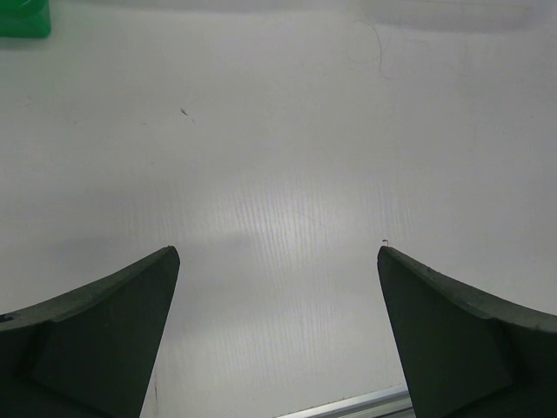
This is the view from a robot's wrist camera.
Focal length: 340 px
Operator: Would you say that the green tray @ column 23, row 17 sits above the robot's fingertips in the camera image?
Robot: yes
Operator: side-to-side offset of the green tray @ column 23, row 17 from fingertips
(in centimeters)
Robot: 16.8 left
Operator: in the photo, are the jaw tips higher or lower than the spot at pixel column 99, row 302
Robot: higher
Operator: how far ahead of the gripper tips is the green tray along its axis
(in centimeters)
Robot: 15.9
